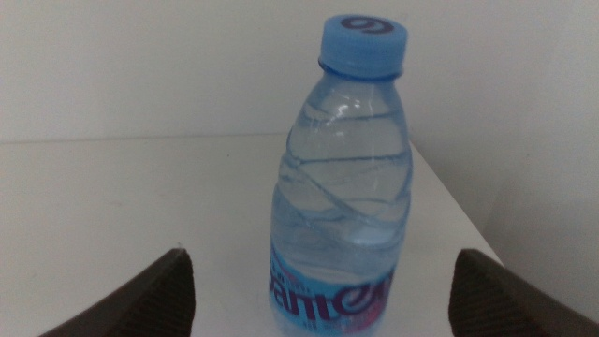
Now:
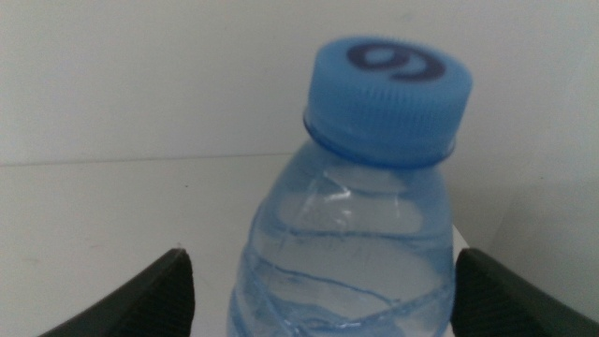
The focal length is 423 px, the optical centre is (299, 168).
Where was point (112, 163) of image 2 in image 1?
[169, 138]
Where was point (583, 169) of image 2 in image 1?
[559, 144]
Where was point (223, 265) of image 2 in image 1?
[259, 209]
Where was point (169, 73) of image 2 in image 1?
[215, 65]
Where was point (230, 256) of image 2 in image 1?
[264, 203]
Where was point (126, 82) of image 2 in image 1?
[182, 73]
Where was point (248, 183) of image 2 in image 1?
[276, 154]
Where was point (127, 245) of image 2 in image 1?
[186, 194]
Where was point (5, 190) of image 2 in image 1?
[90, 156]
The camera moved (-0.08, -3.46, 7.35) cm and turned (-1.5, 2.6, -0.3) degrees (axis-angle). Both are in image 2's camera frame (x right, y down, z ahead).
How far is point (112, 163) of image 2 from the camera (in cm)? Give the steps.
In image 1: (169, 138)
Lens distortion: small
With the camera's turn undone = (169, 138) rotated by (1.5, -2.6, 0.3) degrees = (148, 126)
Shift in y = 126 − 163 = -37 px
Pixels from centre = 126 − 168 = -42 px
Depth = (focal length × move down − pixels from centre × move ahead) / shift = (423 × (-3.46) − (-42) × 7.35) / (-37) = (-1463.58 − (-308.7)) / (-37) = -1154.88 / (-37) = 31.2 cm
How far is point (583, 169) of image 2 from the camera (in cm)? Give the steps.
In image 1: (559, 144)
Lens distortion: small
With the camera's turn undone = (559, 144) rotated by (1.5, -2.6, 0.3) degrees = (534, 135)
Shift in x = 534 − 583 = -49 px
Pixels from centre = 534 − 299 = 235 px
Depth = (focal length × move right − pixels from centre × move ahead) / shift = (423 × (-0.08) − 235 × 7.35) / (-49) = (-33.84 − 1727.25) / (-49) = -1761.09 / (-49) = 35.9 cm
